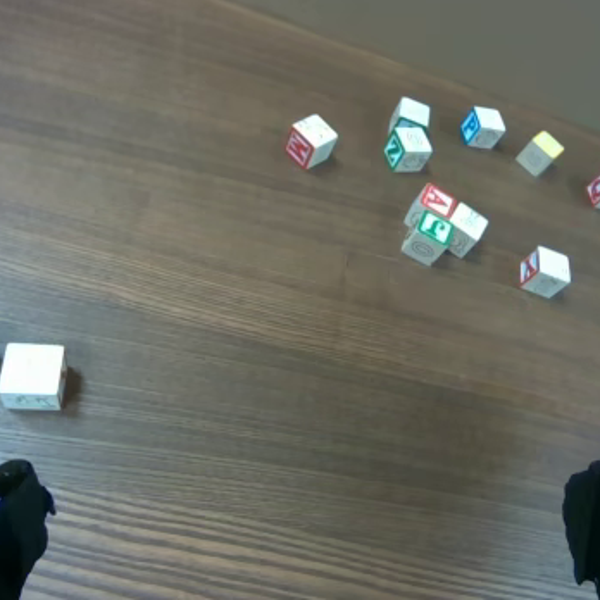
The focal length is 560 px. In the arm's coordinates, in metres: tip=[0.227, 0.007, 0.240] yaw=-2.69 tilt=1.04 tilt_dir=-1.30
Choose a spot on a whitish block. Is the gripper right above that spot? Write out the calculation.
Whitish block: pixel (33, 364)
Going straight down, the gripper lands at: (174, 587)
Error right in the image ≈ -0.095 m
Error up in the image ≈ 0.106 m
Image right, in the arm's axes = (cos(yaw), sin(yaw)) = (cos(-2.69), sin(-2.69)) = (-0.900, -0.436)
Image up, in the arm's axes = (-sin(yaw), cos(yaw)) = (0.436, -0.900)
Move = error right · image right + error up · image up = -0.095 · (-0.900, -0.436) + 0.106 · (0.436, -0.900) = (0.132, -0.054) m
Goal = tip + move = (0.227, 0.007) + (0.132, -0.054) = (0.359, -0.047) m
Distance to move = √(0.132² + (-0.054)²) = 0.143 m
Lined up (within 0.02 m)? 0.143 ≥ 0.02, so no
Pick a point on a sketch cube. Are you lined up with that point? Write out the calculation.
Sketch cube: pixel (312, 140)
Going straight down, the gripper lands at: (174, 587)
Error right in the image ≈ 0.066 m
Error up in the image ≈ 0.335 m
Image right, in the arm's axes = (cos(yaw), sin(yaw)) = (cos(-2.69), sin(-2.69)) = (-0.900, -0.436)
Image up, in the arm's axes = (-sin(yaw), cos(yaw)) = (0.436, -0.900)
Move = error right · image right + error up · image up = 0.066 · (-0.900, -0.436) + 0.335 · (0.436, -0.900) = (0.087, -0.330) m
Goal = tip + move = (0.227, 0.007) + (0.087, -0.330) = (0.314, -0.323) m
Distance to move = √(0.087² + (-0.330)²) = 0.341 m
Lined up (within 0.02 m)? 0.341 ≥ 0.02, so no
